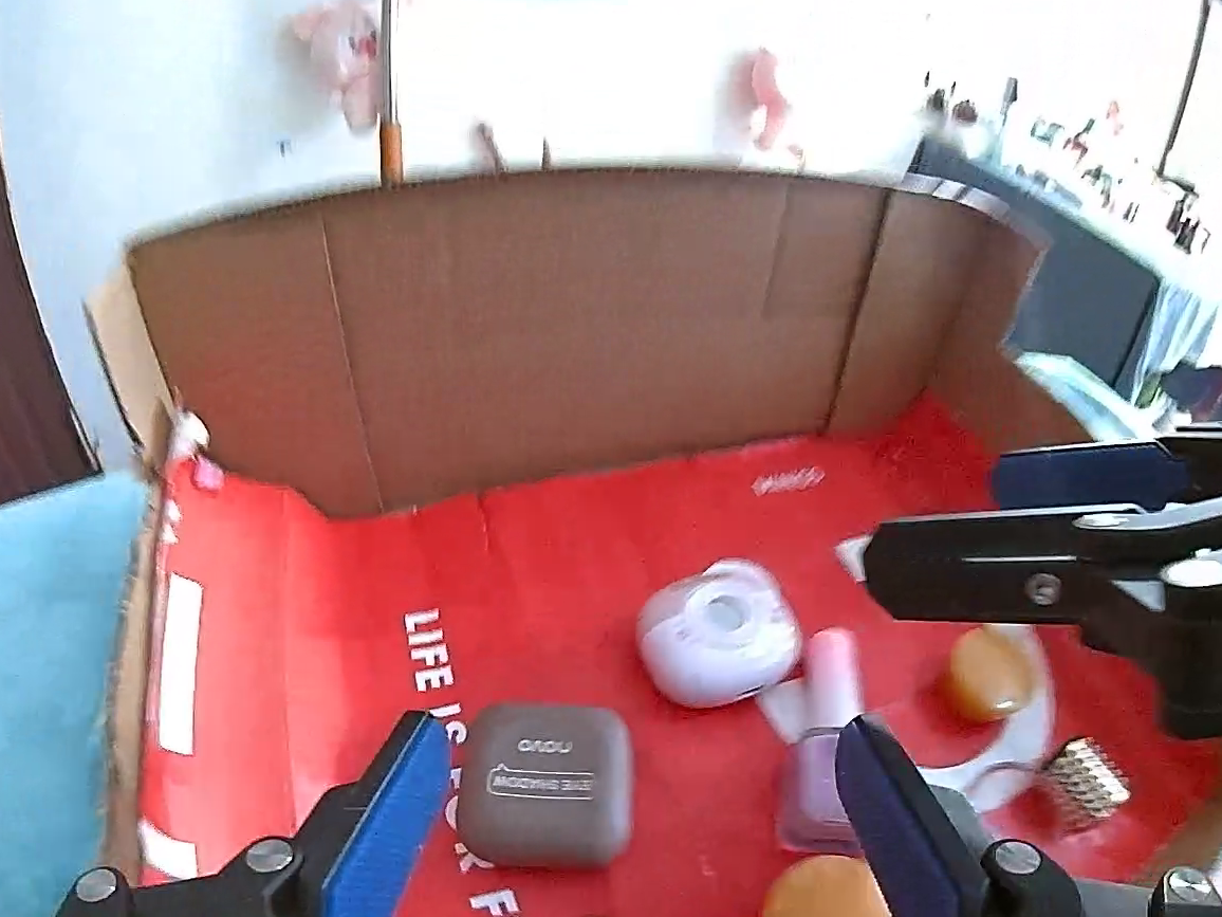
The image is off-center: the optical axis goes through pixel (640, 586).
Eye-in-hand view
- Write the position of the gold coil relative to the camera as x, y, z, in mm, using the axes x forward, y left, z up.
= 181, -160, -82
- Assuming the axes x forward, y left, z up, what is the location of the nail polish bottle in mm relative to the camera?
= 186, -54, -59
